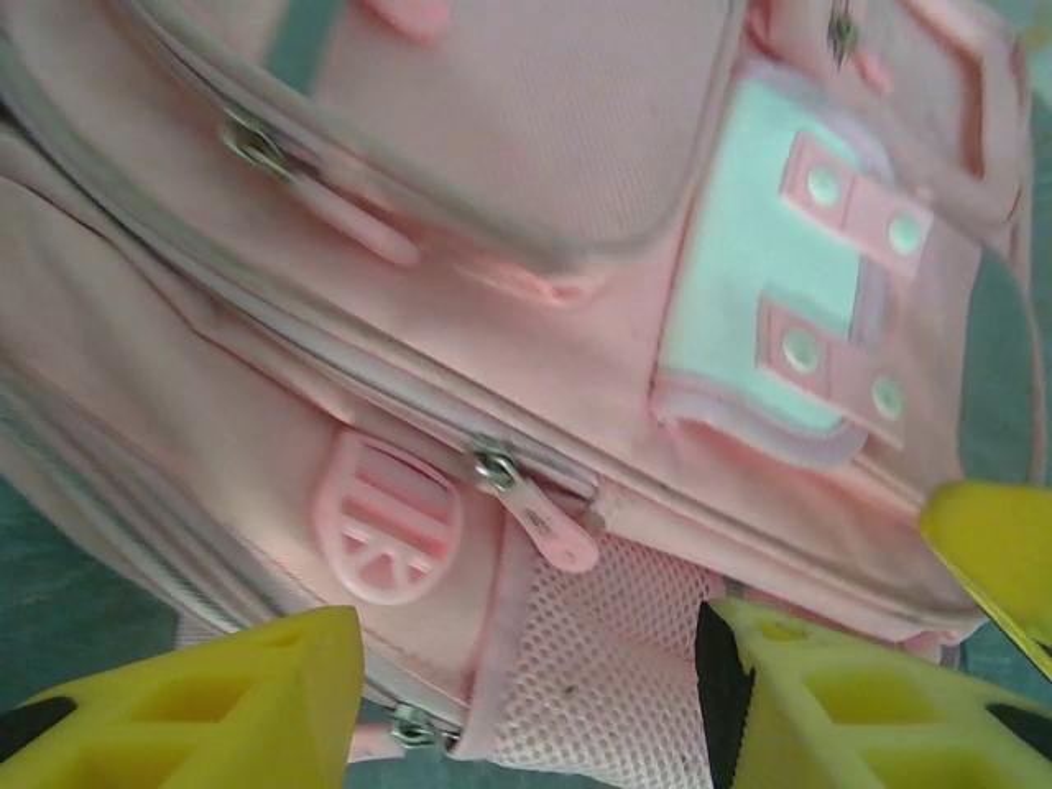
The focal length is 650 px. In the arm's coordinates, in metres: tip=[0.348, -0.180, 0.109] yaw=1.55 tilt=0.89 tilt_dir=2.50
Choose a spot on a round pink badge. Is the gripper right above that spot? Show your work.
Round pink badge: at (390, 516)
Going straight down, the gripper lands at: (392, 611)
Offset right in the picture: about -0.001 m
Offset up in the picture: about 0.019 m
Picture right, in the arm's axes = (cos(yaw), sin(yaw)) = (cos(1.55), sin(1.55)) = (0.021, 1.000)
Picture up, in the arm's axes = (-sin(yaw), cos(yaw)) = (-1.000, 0.021)
Move = offset right * picture right + offset up * picture up = -0.001 * (0.021, 1.000) + 0.019 * (-1.000, 0.021) = (-0.019, -0.001) m
New position = tip + move = (0.348, -0.180) + (-0.019, -0.001) = (0.329, -0.181) m
Distance to move = sqrt((-0.019)^2 + (-0.001)^2) = 0.019 m
Lined up (within 0.02 m)? 0.019 < 0.02, so yes
